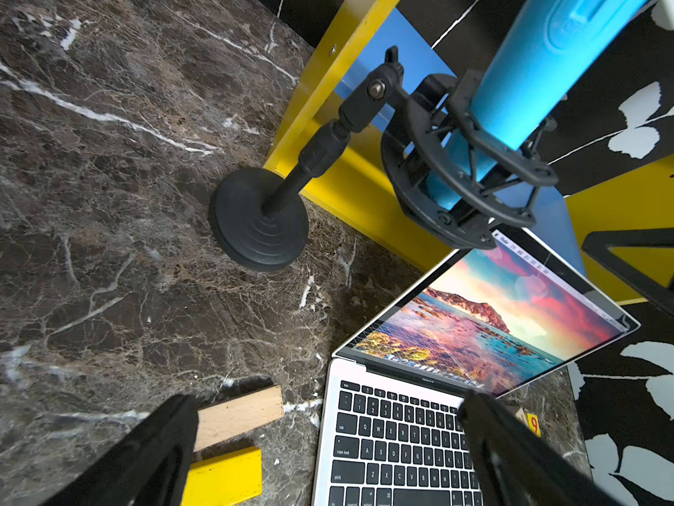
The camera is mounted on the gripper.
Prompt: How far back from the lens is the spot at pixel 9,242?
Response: 0.187 metres

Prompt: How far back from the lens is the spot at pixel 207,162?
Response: 0.290 metres

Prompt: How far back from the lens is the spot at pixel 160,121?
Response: 0.274 metres

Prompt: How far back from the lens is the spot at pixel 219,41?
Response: 0.348 metres

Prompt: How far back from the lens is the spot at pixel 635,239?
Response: 0.218 metres

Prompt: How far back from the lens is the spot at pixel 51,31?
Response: 0.238 metres

